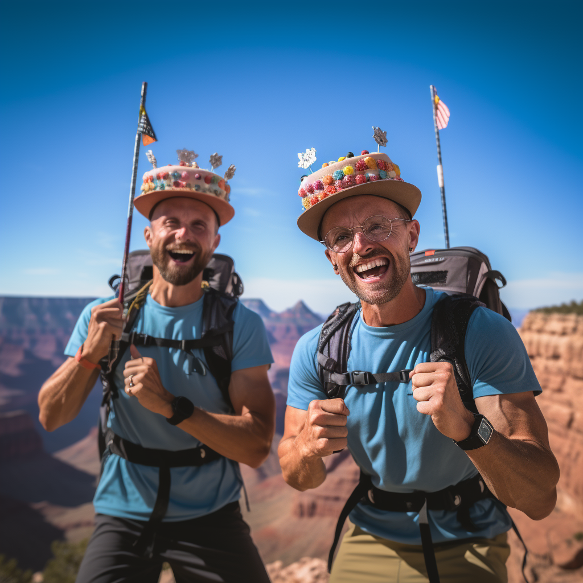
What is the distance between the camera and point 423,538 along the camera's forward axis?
2260 mm

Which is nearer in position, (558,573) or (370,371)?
(370,371)

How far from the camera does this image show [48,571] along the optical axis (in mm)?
35312

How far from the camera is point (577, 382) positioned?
19.4 m

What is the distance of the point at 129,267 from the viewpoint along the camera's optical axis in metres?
3.93

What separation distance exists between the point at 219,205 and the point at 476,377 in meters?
2.54

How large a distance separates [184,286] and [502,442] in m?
2.57

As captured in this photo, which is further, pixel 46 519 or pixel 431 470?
pixel 46 519

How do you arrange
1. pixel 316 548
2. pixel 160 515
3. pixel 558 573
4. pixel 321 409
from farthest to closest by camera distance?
pixel 316 548, pixel 558 573, pixel 160 515, pixel 321 409

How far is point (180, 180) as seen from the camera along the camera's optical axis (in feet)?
11.2

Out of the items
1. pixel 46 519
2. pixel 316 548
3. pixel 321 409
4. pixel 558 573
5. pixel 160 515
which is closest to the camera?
pixel 321 409

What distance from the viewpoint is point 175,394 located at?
3084 millimetres

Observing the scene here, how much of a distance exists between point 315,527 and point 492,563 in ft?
187

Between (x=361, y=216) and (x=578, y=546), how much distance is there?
23.4 metres

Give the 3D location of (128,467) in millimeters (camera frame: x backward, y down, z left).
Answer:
(-3100, 1397, 1297)

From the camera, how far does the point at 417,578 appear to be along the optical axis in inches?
92.1

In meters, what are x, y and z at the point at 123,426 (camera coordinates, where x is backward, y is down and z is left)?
(-3.15, 1.09, 1.36)

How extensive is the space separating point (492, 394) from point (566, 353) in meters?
22.5

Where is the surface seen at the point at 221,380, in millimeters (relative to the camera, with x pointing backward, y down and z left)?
(-3068, 702, 549)

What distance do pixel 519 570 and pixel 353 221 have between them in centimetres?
2549

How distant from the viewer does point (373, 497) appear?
252 cm

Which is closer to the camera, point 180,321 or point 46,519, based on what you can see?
point 180,321

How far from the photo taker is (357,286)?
2.48m
